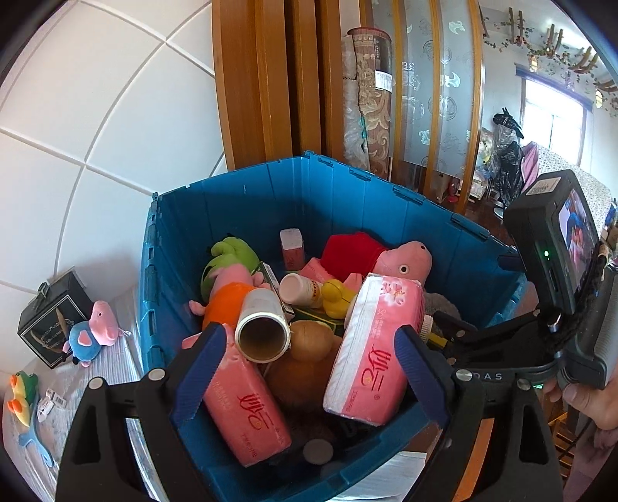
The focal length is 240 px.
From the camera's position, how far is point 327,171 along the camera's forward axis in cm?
50.8

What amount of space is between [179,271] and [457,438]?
1.285ft

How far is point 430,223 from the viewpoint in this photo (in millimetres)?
321

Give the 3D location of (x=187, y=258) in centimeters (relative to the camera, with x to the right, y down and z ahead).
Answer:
(-25.5, -0.4, 46.0)

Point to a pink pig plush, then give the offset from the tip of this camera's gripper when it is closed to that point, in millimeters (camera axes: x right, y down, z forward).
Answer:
[406,259], offset (144, -37, 199)

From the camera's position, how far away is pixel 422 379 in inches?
3.03

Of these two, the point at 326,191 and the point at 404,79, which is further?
the point at 404,79

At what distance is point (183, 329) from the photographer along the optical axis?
0.226 meters

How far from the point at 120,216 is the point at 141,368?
0.435 metres

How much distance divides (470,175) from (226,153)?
1.086 metres

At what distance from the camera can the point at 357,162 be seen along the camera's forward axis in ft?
2.984

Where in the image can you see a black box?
(50,321)

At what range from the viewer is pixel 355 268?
0.380m

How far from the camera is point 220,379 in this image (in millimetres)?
158

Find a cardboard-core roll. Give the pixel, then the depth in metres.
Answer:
[263,328], 0.198 metres

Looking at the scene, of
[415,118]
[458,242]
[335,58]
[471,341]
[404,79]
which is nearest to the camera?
[471,341]

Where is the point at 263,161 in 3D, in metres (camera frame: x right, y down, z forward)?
(-0.146, -0.322, 0.717)

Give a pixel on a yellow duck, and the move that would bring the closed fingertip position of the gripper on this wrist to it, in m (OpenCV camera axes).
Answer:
(336, 297), offset (0.041, 0.018, 0.204)

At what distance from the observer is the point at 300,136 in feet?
2.446

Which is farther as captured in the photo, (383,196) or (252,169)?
(252,169)

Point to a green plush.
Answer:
(232, 255)

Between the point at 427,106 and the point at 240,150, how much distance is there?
0.993m

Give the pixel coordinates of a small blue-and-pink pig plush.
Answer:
(93, 332)
